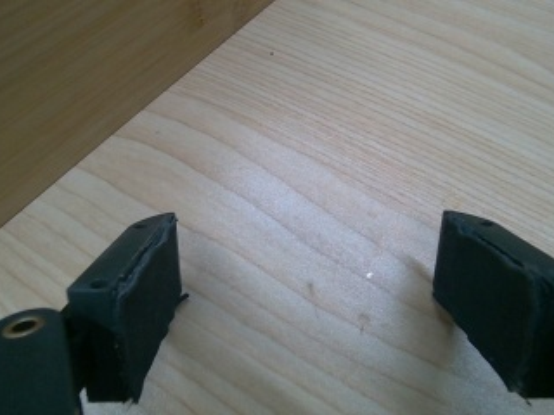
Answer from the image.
Query: Which is more close to camera, the point at (x=191, y=360) or the point at (x=241, y=76)?
Result: The point at (x=191, y=360).
Query: Give the depth of the point at (x=470, y=338) relative to the camera.
Result: 78 millimeters.
Query: Give me the depth of the point at (x=490, y=52).
Result: 154 millimeters.
Query: The point at (x=141, y=89) is it farther from camera than the point at (x=404, y=282)? (Y/N)
Result: Y.
Query: depth from camera for the point at (x=400, y=350)
Result: 96 millimeters.
